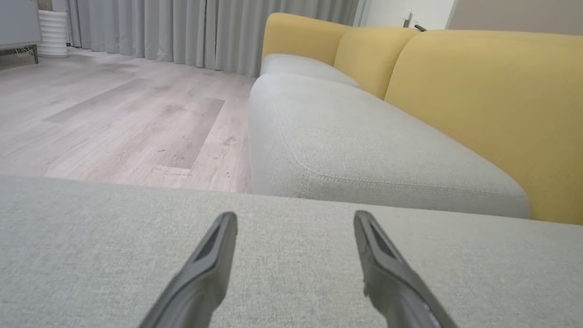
[request] Quick one: depth of the yellow backrest at pixel x=510, y=106? Answer in cm. Answer in a sentence.
[reply] From the lens, the yellow backrest at pixel x=510, y=106 is about 77 centimeters away.
[request] Is the spot at pixel x=102, y=134 or the spot at pixel x=193, y=123 the nearer one? Answer in a sentence.
[reply] Comparing the spot at pixel x=102, y=134 with the spot at pixel x=193, y=123, the nearer to the camera is the spot at pixel x=102, y=134.
[request] What is the depth value of the spot at pixel x=183, y=18? Answer in cm. Answer in a sentence.
[reply] The estimated depth of the spot at pixel x=183, y=18 from the camera is 323 centimeters.
